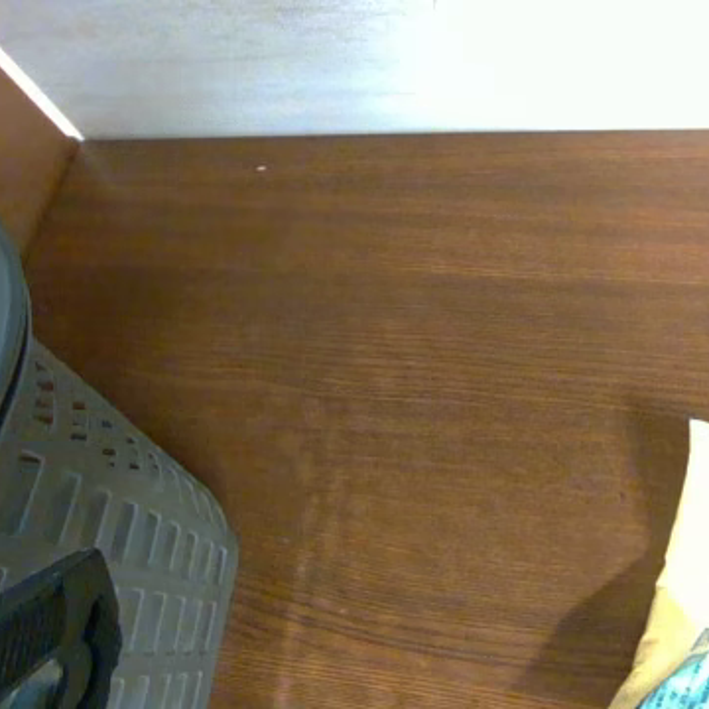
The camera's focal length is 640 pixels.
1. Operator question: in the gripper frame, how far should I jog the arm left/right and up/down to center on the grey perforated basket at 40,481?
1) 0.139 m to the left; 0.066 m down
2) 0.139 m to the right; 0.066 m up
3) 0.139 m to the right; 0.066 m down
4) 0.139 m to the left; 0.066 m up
1)
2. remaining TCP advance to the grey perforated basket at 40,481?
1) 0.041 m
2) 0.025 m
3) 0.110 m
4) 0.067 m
3)
